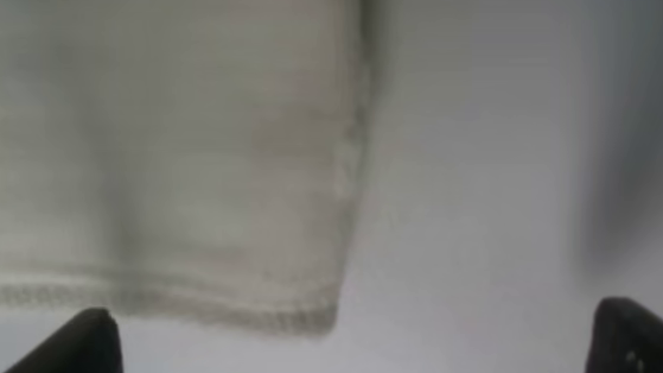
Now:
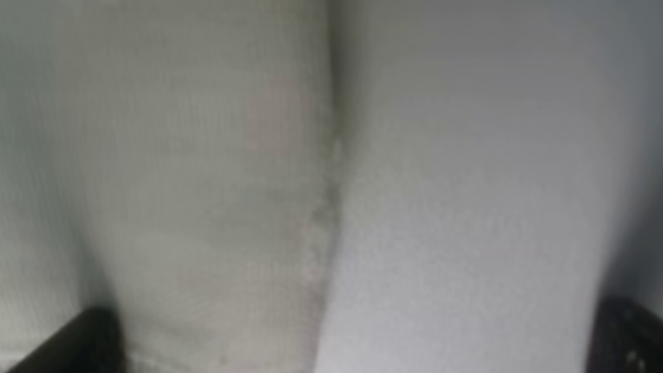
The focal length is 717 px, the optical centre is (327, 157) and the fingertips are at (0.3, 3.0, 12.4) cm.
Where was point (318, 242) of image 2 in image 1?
[348, 160]
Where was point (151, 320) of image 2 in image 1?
[187, 243]
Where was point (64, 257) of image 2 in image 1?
[102, 177]
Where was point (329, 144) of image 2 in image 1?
[358, 68]
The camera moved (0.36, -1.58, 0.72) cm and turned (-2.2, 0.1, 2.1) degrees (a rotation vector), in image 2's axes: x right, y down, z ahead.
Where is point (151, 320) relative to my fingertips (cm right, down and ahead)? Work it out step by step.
In image 1: (187, 243)
Lens distortion: small
Corrected for the turn = (187, 243) rotated by (2.2, -0.1, -2.1) degrees = (189, 220)
Shift in y = 220 - 320 = -100 px
Pixels from centre = 220 - 157 = 63 px
Depth = (focal length * move down - pixels from centre * move ahead) / shift = (717 * (-1.58) - 63 * 0.72) / (-100) = (-1132.86 - 45.36) / (-100) = -1178.22 / (-100) = 11.8 cm
Right of the camera = (x - centre x) * depth / focal length = (151 - 327) * 11.8 / 717 = -2.9 cm
Down from the camera = (y - centre y) * depth / focal length = (320 - 157) * 11.8 / 717 = 2.7 cm
From the fingertips = (right, down, depth) - fingertips = (-2.9, 2.7, 11.8) - (0.3, 3.0, 12.4) = (-3.2, -0.3, -0.6) cm
Would the fingertips close on that exact spot? maybe
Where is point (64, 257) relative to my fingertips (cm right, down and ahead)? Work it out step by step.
In image 1: (102, 177)
Lens distortion: small
Corrected for the turn = (102, 177) rotated by (2.2, -0.1, -2.1) degrees = (101, 158)
Shift in y = 158 - 257 = -99 px
Pixels from centre = 158 - 157 = 1 px
Depth = (focal length * move down - pixels from centre * move ahead) / shift = (717 * (-1.58) - 1 * 0.72) / (-99) = (-1132.86 - 0.72) / (-99) = -1133.58 / (-99) = 11.5 cm
Right of the camera = (x - centre x) * depth / focal length = (64 - 327) * 11.5 / 717 = -4.2 cm
Down from the camera = (y - centre y) * depth / focal length = (257 - 157) * 11.5 / 717 = 1.6 cm
From the fingertips = (right, down, depth) - fingertips = (-4.2, 1.6, 11.5) - (0.3, 3.0, 12.4) = (-4.5, -1.4, -0.9) cm
Would the fingertips close on that exact spot? maybe
